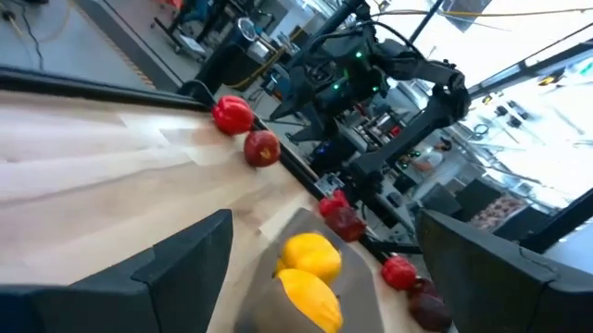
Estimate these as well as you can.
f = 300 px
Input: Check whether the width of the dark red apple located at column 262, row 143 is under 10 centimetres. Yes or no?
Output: yes
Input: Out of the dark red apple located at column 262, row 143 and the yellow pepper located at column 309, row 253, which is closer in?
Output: the yellow pepper
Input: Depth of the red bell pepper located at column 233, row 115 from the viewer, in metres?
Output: 0.632 metres
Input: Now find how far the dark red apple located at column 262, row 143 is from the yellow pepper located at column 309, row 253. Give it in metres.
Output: 0.297 metres
